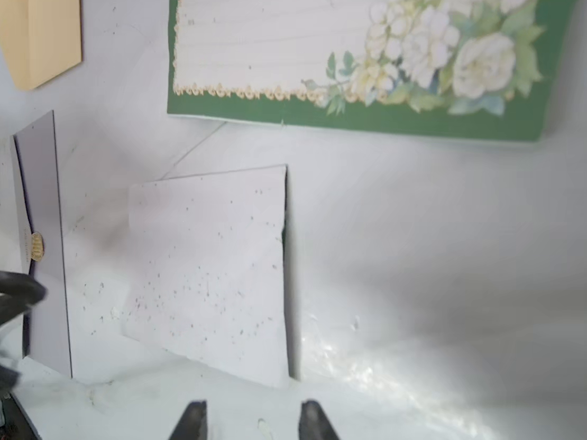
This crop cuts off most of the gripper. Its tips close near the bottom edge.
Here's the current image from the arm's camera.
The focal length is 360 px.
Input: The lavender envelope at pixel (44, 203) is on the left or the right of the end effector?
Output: left
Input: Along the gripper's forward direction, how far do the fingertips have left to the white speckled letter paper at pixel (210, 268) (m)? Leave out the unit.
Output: 0.090
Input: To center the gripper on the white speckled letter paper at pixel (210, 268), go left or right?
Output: left
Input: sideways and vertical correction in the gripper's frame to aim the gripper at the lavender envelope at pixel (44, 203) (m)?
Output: left 0.194, down 0.045
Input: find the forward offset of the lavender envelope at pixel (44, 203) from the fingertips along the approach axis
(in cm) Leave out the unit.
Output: 23.8
